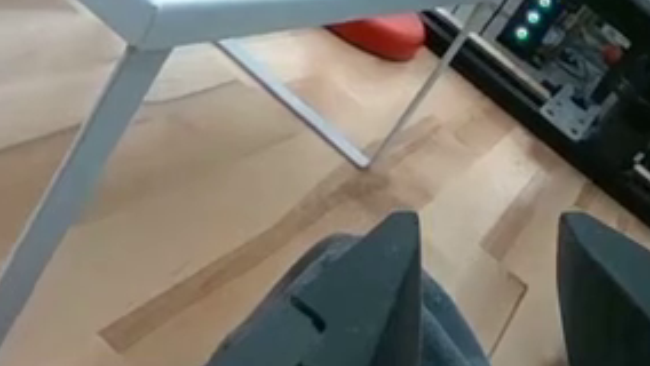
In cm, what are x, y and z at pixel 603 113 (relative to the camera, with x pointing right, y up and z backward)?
(29.8, 7.4, -76.1)

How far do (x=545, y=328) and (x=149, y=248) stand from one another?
0.242 m

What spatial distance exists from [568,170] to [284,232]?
39.5 centimetres

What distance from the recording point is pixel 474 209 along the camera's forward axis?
51.7cm

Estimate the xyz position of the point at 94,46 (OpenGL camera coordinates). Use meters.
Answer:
(-0.133, 0.081, -0.450)

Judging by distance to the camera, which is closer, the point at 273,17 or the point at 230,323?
the point at 273,17

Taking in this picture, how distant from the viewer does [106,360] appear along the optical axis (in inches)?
11.78

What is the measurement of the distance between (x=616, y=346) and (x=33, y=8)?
17.26 inches

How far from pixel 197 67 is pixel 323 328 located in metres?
0.431

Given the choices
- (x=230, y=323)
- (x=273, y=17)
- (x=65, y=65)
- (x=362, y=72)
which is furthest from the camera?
(x=362, y=72)

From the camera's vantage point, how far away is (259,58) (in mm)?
539

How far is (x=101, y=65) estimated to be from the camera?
1.438 ft

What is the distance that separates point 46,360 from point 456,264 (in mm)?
241

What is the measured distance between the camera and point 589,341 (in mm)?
89

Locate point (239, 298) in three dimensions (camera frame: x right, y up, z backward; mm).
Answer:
(-38, -52, -352)

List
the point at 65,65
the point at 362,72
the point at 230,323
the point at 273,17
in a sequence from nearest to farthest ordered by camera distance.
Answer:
the point at 273,17 → the point at 230,323 → the point at 65,65 → the point at 362,72

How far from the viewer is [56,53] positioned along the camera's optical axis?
427 millimetres

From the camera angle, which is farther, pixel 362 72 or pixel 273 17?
pixel 362 72

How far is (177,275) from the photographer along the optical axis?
0.345m

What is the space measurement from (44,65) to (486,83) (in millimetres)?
468

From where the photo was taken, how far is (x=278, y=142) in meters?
0.459

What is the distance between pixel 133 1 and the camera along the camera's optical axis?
0.172 metres

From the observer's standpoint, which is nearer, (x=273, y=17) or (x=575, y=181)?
(x=273, y=17)
